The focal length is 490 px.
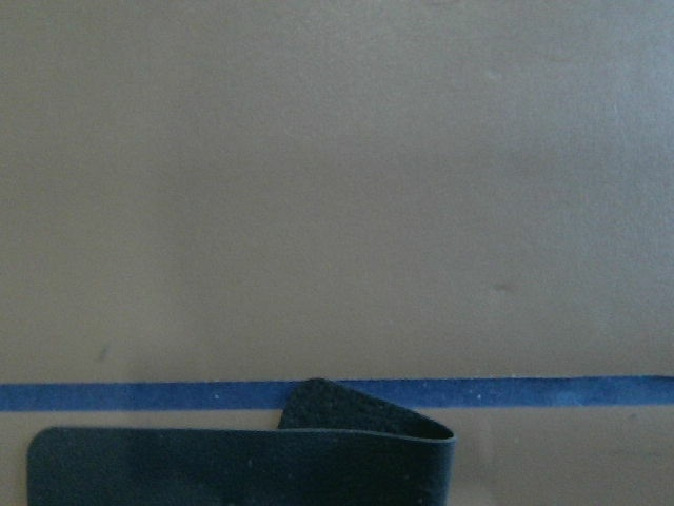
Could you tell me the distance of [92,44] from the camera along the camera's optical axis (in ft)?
0.574

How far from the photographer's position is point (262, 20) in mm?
172

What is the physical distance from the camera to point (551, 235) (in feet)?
0.545

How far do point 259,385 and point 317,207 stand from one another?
6.5 centimetres

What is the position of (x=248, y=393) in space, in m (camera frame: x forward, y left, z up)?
(0.169, 0.031, -0.049)

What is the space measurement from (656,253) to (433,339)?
0.081 meters

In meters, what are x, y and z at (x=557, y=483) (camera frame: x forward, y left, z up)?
(0.164, -0.074, -0.078)

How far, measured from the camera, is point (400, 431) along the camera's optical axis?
0.161 m

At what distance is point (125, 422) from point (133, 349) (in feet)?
0.083

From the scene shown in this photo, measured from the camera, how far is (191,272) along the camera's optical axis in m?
0.171

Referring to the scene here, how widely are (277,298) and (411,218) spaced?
0.054m

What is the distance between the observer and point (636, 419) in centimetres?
16.3

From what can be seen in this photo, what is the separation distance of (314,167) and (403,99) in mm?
39

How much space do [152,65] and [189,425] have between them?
0.128 m

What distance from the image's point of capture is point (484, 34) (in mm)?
169

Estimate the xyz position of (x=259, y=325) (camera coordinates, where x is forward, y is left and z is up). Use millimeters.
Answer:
(170, 27, -26)

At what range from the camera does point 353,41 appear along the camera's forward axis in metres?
0.171

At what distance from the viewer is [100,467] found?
0.161 metres
